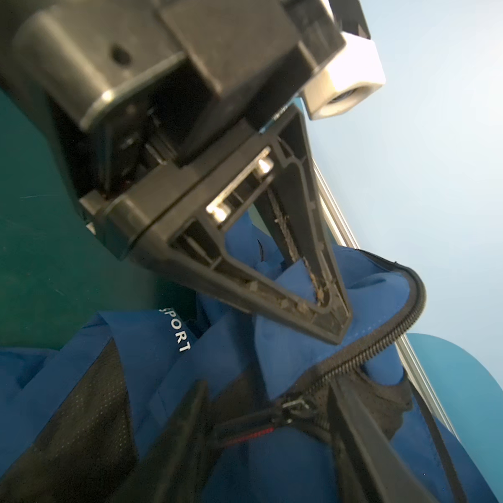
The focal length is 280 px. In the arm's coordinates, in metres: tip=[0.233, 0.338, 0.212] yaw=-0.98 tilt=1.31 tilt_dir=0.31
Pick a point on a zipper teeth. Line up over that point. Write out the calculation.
Zipper teeth: pixel (372, 348)
Going straight down, the gripper lands at: (80, 442)
Offset right in the picture: about 0.038 m
Offset up in the picture: about 0.017 m
Picture right, in the arm's axes = (cos(yaw), sin(yaw)) = (cos(-0.98), sin(-0.98)) = (0.557, -0.830)
Picture up, in the arm's axes = (-sin(yaw), cos(yaw)) = (0.830, 0.557)
Move = offset right * picture right + offset up * picture up = 0.038 * (0.557, -0.830) + 0.017 * (0.830, 0.557) = (0.035, -0.022) m
Target = tip + move = (0.233, 0.338) + (0.035, -0.022) = (0.268, 0.316) m
Distance to move = sqrt(0.035^2 + (-0.022)^2) = 0.041 m
Already lined up (within 0.02 m)? 0.041 >= 0.02, so no
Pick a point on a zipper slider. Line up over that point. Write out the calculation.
Zipper slider: pixel (294, 407)
Going straight down, the gripper lands at: (80, 442)
Offset right in the picture: about 0.021 m
Offset up in the picture: about -0.001 m
Picture right, in the arm's axes = (cos(yaw), sin(yaw)) = (cos(-0.98), sin(-0.98)) = (0.557, -0.830)
Picture up, in the arm's axes = (-sin(yaw), cos(yaw)) = (0.830, 0.557)
Move = offset right * picture right + offset up * picture up = 0.021 * (0.557, -0.830) + (-0.001) * (0.830, 0.557) = (0.011, -0.018) m
Target = tip + move = (0.233, 0.338) + (0.011, -0.018) = (0.244, 0.320) m
Distance to move = sqrt(0.011^2 + (-0.018)^2) = 0.021 m
Already lined up (within 0.02 m)? 0.021 >= 0.02, so no
